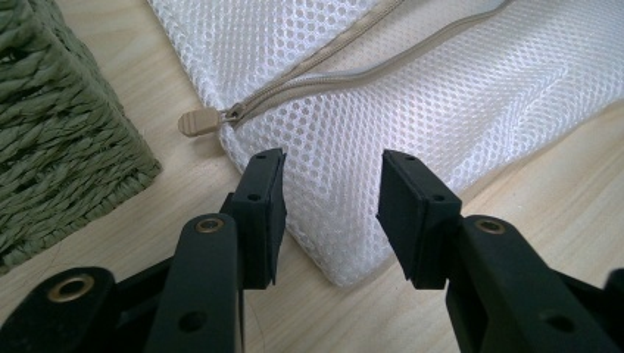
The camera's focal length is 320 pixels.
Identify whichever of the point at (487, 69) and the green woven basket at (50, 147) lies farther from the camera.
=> The point at (487, 69)
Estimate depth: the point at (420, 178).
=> About 8.4 centimetres
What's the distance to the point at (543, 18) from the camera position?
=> About 16.8 centimetres
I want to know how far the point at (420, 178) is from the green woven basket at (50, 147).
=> About 9.9 centimetres
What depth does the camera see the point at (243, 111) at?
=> About 12.9 centimetres
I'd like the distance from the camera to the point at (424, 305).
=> About 12.1 centimetres
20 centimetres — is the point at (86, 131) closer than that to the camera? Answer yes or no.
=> Yes
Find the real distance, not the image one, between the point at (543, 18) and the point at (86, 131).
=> About 21.4 centimetres
